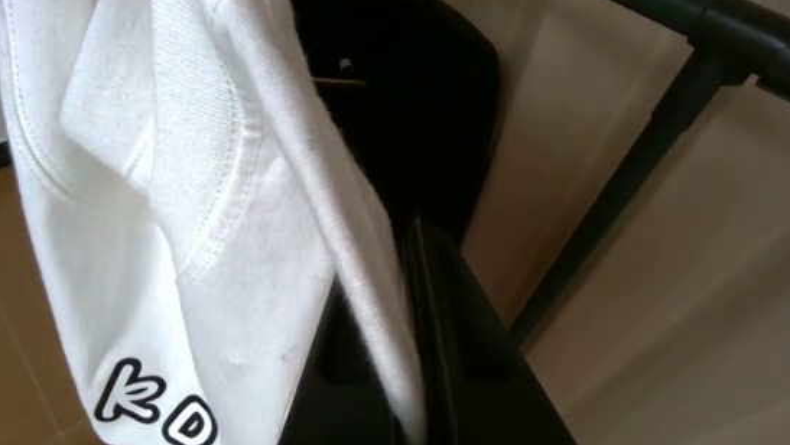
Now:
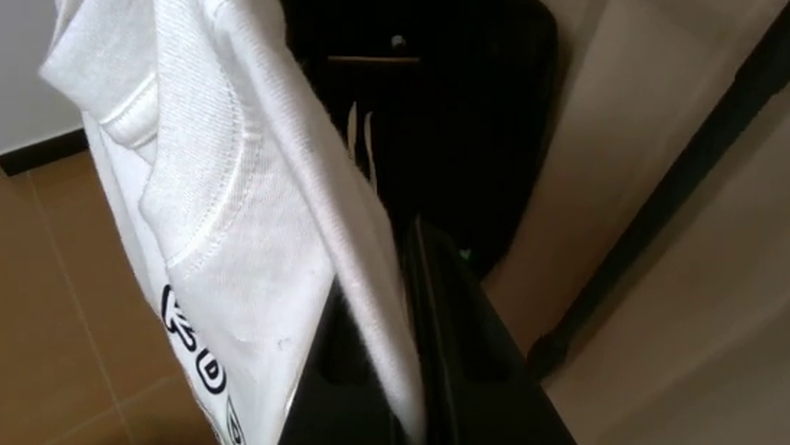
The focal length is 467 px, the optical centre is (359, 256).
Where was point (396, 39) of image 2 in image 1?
[344, 62]
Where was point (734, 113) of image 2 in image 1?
[654, 145]
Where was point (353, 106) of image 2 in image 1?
hidden
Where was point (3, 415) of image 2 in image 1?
out of view
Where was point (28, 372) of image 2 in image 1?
out of view
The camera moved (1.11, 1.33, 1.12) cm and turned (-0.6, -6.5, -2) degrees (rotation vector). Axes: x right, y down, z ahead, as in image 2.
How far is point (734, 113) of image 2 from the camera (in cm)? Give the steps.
Match in image 1: (654, 145)
Lens distortion: too large to triangulate
Depth by eye ≈ 24.7 cm
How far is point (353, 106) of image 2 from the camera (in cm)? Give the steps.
Match in image 1: hidden, so can't triangulate
Depth by eye ≈ 56.2 cm
